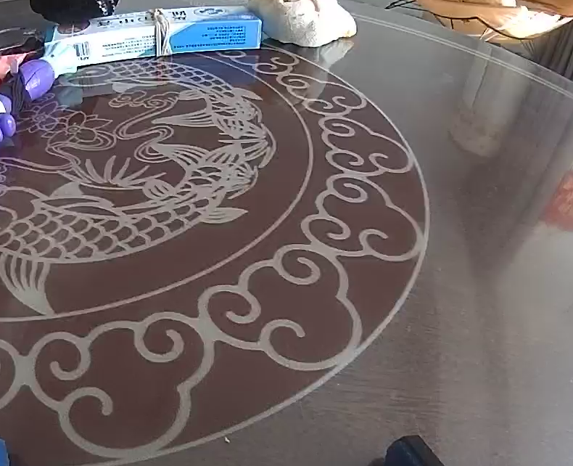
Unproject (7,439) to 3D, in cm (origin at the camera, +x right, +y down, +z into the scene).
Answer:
(-7.4, 5.4, 9.3)

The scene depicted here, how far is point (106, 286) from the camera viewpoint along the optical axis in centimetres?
13.6

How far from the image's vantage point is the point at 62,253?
0.142 metres

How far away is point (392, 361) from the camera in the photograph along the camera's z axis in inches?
5.29

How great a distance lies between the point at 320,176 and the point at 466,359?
9.8 cm

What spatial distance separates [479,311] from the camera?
0.514 feet

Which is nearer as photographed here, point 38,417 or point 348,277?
point 38,417

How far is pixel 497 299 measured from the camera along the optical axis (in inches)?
6.43

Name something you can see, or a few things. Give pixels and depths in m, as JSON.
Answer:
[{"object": "cream plush", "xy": [301, 14], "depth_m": 0.273}, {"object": "blue-and-white box", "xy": [157, 32], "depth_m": 0.255}]

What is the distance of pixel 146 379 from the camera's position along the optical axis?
115mm

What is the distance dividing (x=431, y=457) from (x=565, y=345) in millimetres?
101

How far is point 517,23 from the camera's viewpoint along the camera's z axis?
1466mm

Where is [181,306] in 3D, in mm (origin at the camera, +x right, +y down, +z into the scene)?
(-33, 23, 135)

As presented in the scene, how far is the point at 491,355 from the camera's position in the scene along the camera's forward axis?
144mm

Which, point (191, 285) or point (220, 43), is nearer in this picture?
point (191, 285)

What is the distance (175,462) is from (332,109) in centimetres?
20.0

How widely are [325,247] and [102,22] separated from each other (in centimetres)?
21.8

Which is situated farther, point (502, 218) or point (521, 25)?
point (521, 25)
